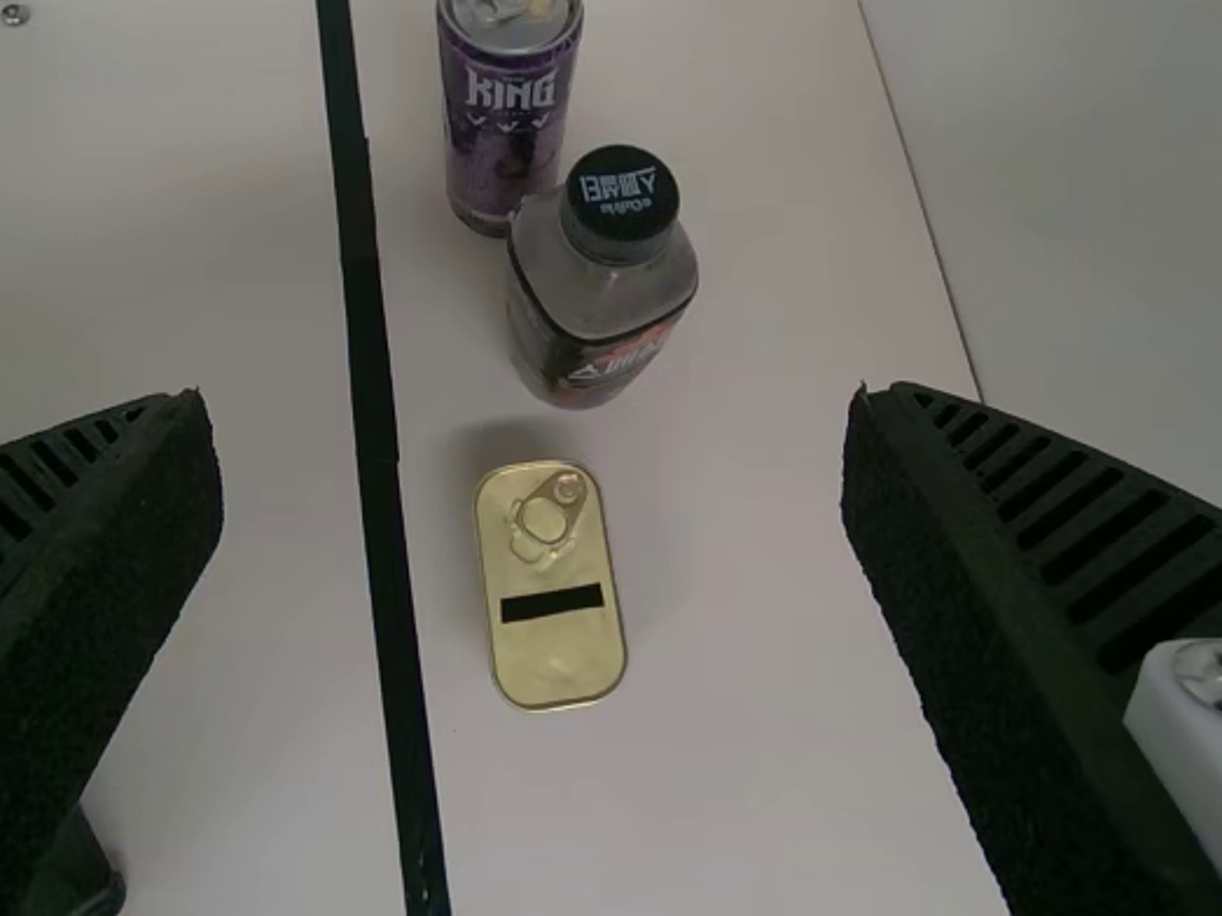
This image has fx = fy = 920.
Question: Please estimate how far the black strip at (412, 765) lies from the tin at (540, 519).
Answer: 12.1 cm

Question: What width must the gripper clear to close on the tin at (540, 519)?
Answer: 5.4 cm

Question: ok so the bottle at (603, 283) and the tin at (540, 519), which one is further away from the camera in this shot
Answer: the tin

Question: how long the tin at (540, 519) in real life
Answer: 10.1 cm

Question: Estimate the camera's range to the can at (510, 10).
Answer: 34.9 cm

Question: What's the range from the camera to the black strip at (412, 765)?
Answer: 39.5 cm

